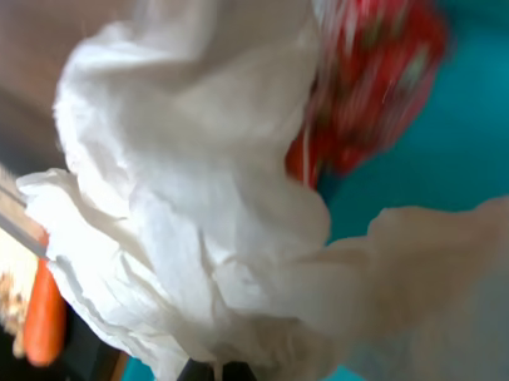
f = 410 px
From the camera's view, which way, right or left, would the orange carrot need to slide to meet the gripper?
right

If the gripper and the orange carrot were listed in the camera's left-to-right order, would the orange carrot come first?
yes

